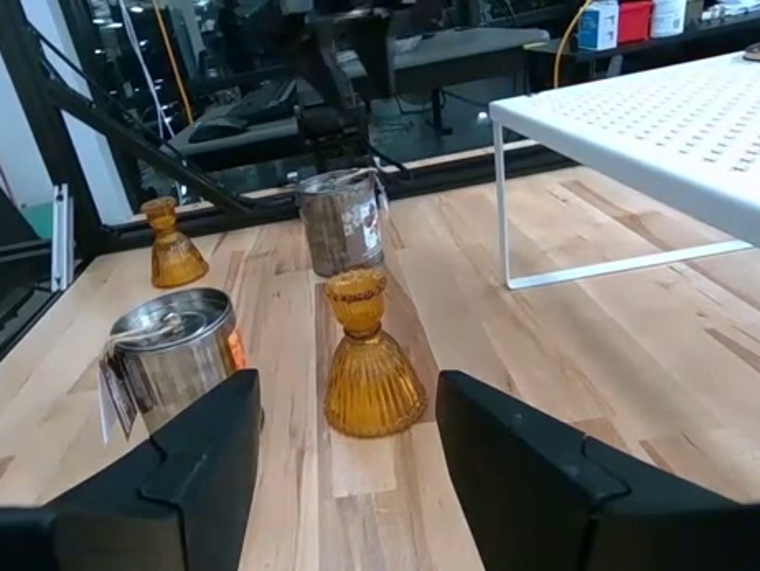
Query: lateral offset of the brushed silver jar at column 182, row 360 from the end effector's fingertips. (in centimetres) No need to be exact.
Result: Best guess: 8 centimetres left.
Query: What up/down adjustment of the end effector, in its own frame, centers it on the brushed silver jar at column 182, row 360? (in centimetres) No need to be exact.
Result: You'd move 9 centimetres down.
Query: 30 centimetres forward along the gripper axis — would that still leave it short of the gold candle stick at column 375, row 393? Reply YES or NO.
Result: NO
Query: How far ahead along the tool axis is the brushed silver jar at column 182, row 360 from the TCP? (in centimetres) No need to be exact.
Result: 18 centimetres forward.
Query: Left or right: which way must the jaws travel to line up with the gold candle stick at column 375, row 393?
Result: I'd say right.
